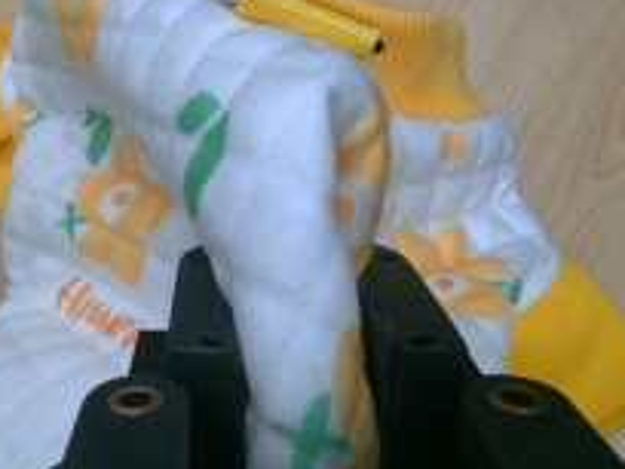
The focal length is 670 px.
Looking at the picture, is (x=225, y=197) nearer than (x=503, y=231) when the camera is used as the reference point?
Yes

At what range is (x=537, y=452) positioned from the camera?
0.220 feet

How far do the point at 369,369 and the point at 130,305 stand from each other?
2.12 inches

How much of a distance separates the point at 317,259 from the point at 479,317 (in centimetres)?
6.7

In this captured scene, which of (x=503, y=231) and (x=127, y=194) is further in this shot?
(x=503, y=231)

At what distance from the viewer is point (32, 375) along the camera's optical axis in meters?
0.106

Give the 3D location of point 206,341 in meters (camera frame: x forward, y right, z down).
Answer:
(0.080, -0.013, 0.013)

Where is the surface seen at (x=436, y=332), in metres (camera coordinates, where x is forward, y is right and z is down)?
(0.084, 0.015, 0.012)

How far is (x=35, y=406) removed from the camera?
0.099 metres

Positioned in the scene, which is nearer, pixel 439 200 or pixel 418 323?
pixel 418 323

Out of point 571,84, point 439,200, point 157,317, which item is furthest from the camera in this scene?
point 571,84

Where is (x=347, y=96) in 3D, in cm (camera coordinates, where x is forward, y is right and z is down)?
(9.0, 0.4, -1.8)

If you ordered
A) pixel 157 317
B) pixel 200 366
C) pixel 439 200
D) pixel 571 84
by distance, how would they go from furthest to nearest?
pixel 571 84
pixel 439 200
pixel 157 317
pixel 200 366

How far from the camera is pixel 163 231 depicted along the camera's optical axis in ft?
0.403

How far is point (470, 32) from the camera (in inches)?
14.68

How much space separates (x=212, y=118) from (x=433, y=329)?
3.9cm

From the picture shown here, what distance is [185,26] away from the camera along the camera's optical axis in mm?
92

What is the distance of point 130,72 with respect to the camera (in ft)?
0.310

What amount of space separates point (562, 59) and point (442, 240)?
9.78 inches

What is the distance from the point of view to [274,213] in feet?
0.268

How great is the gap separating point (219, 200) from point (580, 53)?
33.6 cm

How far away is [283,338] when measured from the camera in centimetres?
8.0

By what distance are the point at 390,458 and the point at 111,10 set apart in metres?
0.074
